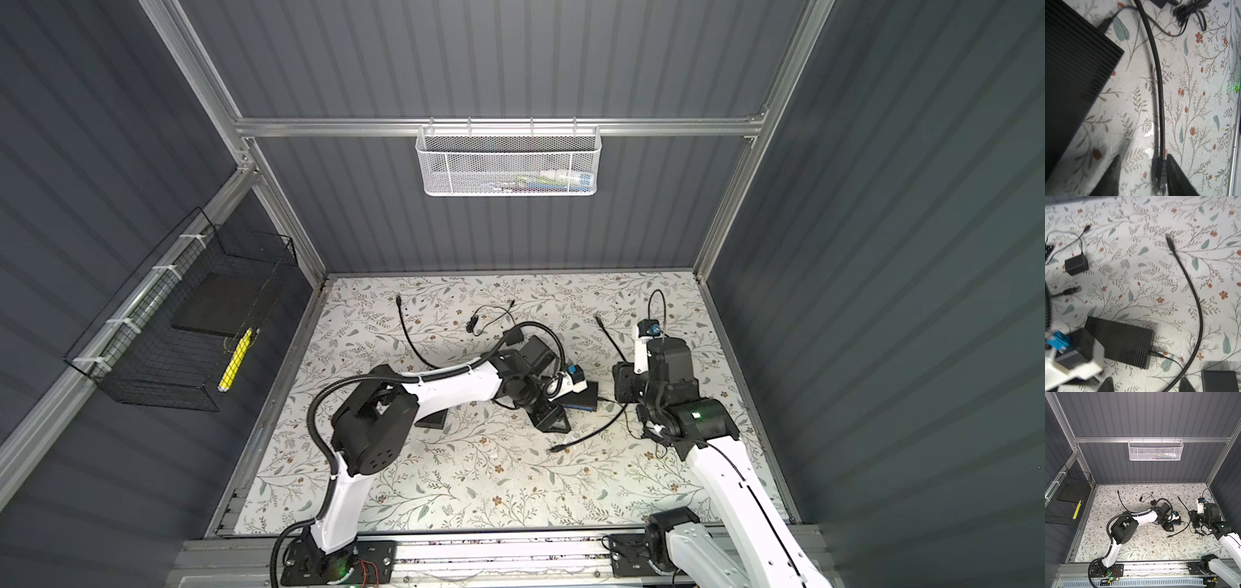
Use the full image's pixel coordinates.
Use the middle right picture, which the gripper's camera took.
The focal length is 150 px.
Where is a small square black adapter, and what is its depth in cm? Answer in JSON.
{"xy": [1220, 383], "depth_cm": 22.9}
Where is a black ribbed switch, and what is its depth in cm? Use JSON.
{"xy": [1123, 342], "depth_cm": 27.8}
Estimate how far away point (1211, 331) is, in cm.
28.3
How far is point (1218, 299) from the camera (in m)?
0.302
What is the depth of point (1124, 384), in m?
0.277
